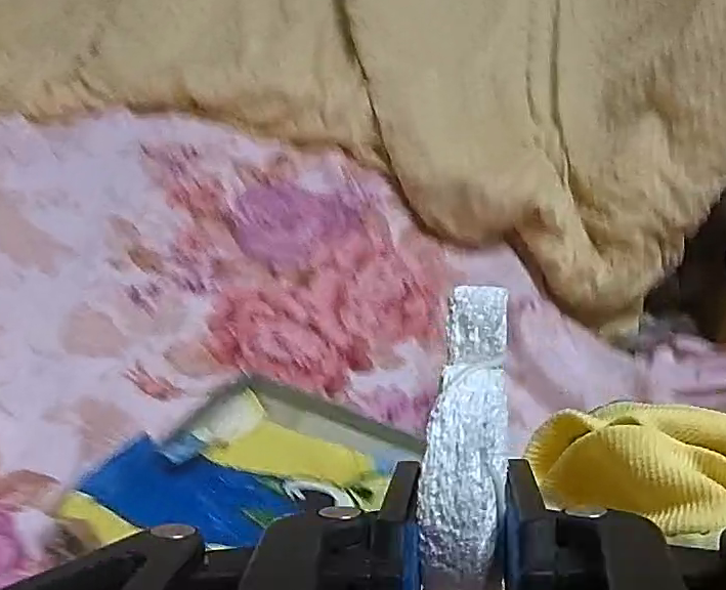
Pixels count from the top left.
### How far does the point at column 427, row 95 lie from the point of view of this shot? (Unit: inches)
approx. 34.5 inches

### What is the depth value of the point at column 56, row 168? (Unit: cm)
approx. 70.8 centimetres

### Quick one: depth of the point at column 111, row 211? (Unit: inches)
approx. 27.1 inches

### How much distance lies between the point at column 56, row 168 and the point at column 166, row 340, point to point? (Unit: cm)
approx. 24.4 centimetres

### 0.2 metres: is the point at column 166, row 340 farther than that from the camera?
yes

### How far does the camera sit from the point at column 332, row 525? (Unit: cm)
approx. 10.2 centimetres

